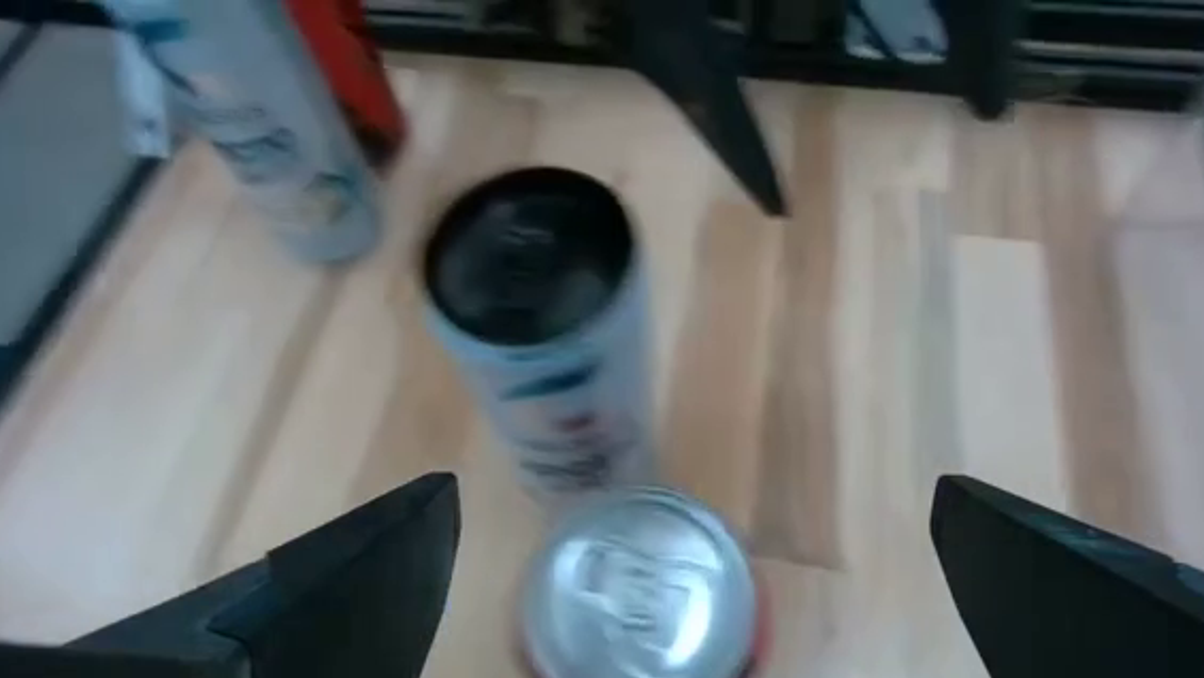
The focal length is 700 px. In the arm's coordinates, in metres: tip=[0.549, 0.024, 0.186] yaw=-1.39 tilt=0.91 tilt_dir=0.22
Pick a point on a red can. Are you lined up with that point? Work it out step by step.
Red can: pixel (640, 615)
Spot straight below the gripper: (692, 604)
Error right in the image ≈ -0.013 m
Error up in the image ≈ -0.003 m
Image right, in the arm's axes = (cos(yaw), sin(yaw)) = (cos(-1.39), sin(-1.39)) = (0.180, -0.984)
Image up, in the arm's axes = (-sin(yaw), cos(yaw)) = (0.984, 0.180)
Move = error right * image right + error up * image up = -0.013 * (0.180, -0.984) + (-0.003) * (0.984, 0.180) = (-0.005, 0.012) m
Target = tip + move = (0.549, 0.024) + (-0.005, 0.012) = (0.544, 0.036) m
Distance to move = sqrt((-0.005)^2 + 0.012^2) = 0.013 m
Lined up (within 0.02 m)? 0.013 < 0.02, so yes
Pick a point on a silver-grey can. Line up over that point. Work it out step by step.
Silver-grey can: pixel (533, 320)
Spot straight below the gripper: (692, 604)
Error right in the image ≈ -0.037 m
Error up in the image ≈ 0.059 m
Image right, in the arm's axes = (cos(yaw), sin(yaw)) = (cos(-1.39), sin(-1.39)) = (0.180, -0.984)
Image up, in the arm's axes = (-sin(yaw), cos(yaw)) = (0.984, 0.180)
Move = error right * image right + error up * image up = -0.037 * (0.180, -0.984) + 0.059 * (0.984, 0.180) = (0.051, 0.047) m
Target = tip + move = (0.549, 0.024) + (0.051, 0.047) = (0.600, 0.071) m
Distance to move = sqrt(0.051^2 + 0.047^2) = 0.069 m
Lined up before the move (within 0.02 m)? 0.069 >= 0.02, so no
